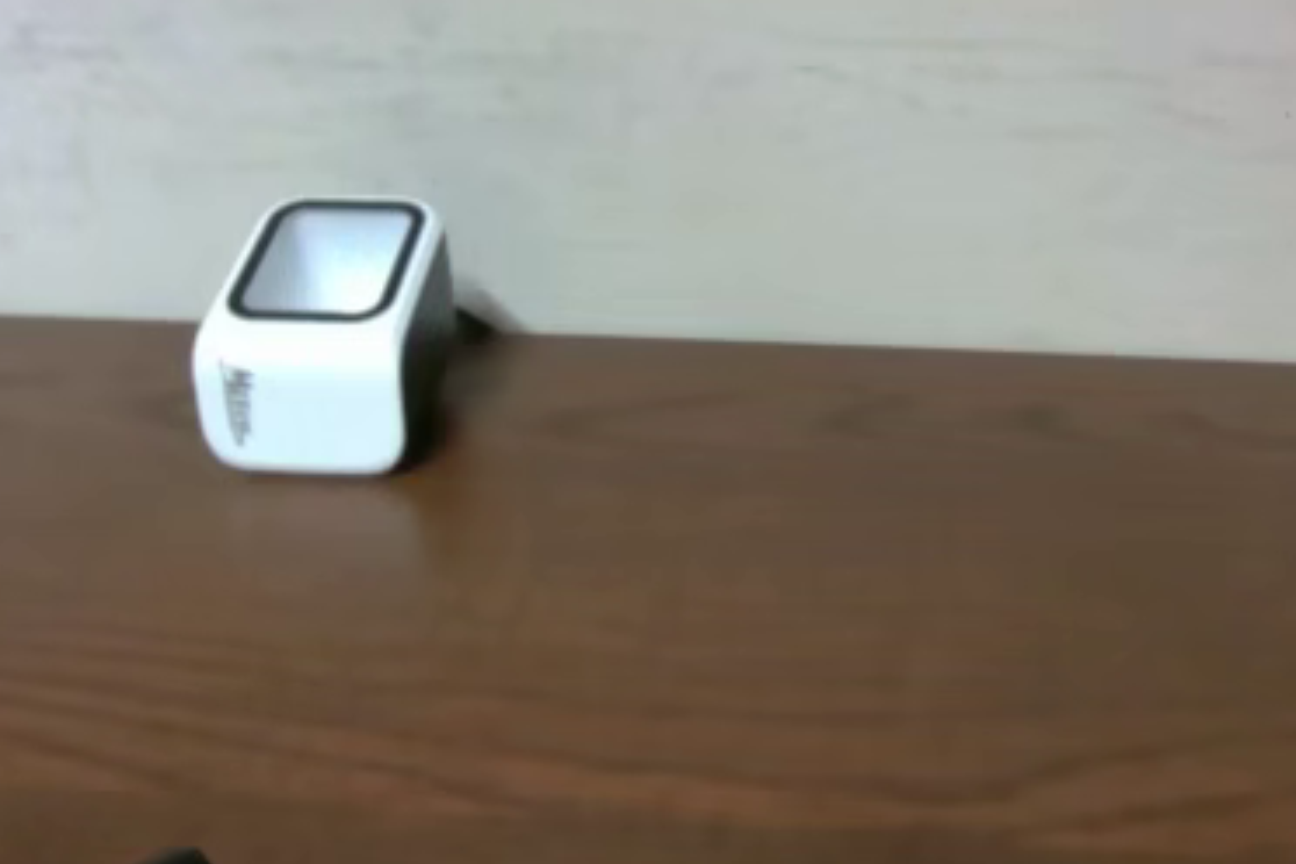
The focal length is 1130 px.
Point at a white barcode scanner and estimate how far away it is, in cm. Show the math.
Pixel: (329, 332)
Opposite edges: (196, 336), (451, 336)
Size in the image = 451 − 196 = 255 px
True size ≈ 10.7 cm
Depth = focal length × true size ÷ size in the image = 1130 × 10.7 ÷ 255 = 47.4 cm
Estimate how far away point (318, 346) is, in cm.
45.9
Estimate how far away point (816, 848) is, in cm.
31.6
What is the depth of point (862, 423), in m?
0.538
